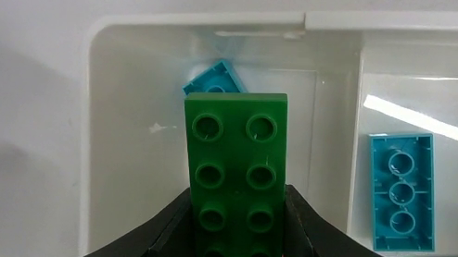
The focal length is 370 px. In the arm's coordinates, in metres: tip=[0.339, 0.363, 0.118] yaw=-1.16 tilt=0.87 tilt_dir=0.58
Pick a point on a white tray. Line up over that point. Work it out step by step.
White tray: pixel (95, 107)
Going straight down, the gripper lands at: (241, 194)
Offset right in the image ≈ -0.066 m
Offset up in the image ≈ 0.037 m
Image right, in the arm's axes = (cos(yaw), sin(yaw)) = (cos(-1.16), sin(-1.16)) = (0.399, -0.917)
Image up, in the arm's axes = (-sin(yaw), cos(yaw)) = (0.917, 0.399)
Move = offset right · image right + offset up · image up = -0.066 · (0.399, -0.917) + 0.037 · (0.917, 0.399) = (0.008, 0.075) m
Goal = tip + move = (0.339, 0.363) + (0.008, 0.075) = (0.347, 0.438) m
Distance to move = √(0.008² + 0.075²) = 0.075 m
Lined up before the move (within 0.02 m)? 0.075 ≥ 0.02, so no
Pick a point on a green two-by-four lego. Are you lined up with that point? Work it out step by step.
Green two-by-four lego: pixel (236, 177)
Going straight down, the gripper lands at: (241, 194)
Offset right in the image ≈ 0.006 m
Offset up in the image ≈ 0.011 m
Image right, in the arm's axes = (cos(yaw), sin(yaw)) = (cos(-1.16), sin(-1.16)) = (0.399, -0.917)
Image up, in the arm's axes = (-sin(yaw), cos(yaw)) = (0.917, 0.399)
Move = offset right · image right + offset up · image up = 0.006 · (0.399, -0.917) + 0.011 · (0.917, 0.399) = (0.012, -0.001) m
Goal = tip + move = (0.339, 0.363) + (0.012, -0.001) = (0.351, 0.362) m
Distance to move = √(0.012² + (-0.001)²) = 0.012 m
Lined up (within 0.02 m)? 0.012 < 0.02, so yes
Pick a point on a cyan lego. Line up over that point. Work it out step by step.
Cyan lego: pixel (213, 77)
Going straight down, the gripper lands at: (241, 194)
Offset right in the image ≈ -0.033 m
Offset up in the image ≈ 0.060 m
Image right, in the arm's axes = (cos(yaw), sin(yaw)) = (cos(-1.16), sin(-1.16)) = (0.399, -0.917)
Image up, in the arm's axes = (-sin(yaw), cos(yaw)) = (0.917, 0.399)
Move = offset right · image right + offset up · image up = -0.033 · (0.399, -0.917) + 0.060 · (0.917, 0.399) = (0.042, 0.054) m
Goal = tip + move = (0.339, 0.363) + (0.042, 0.054) = (0.381, 0.417) m
Distance to move = √(0.042² + 0.054²) = 0.068 m
Lined up before the move (within 0.02 m)? 0.068 ≥ 0.02, so no
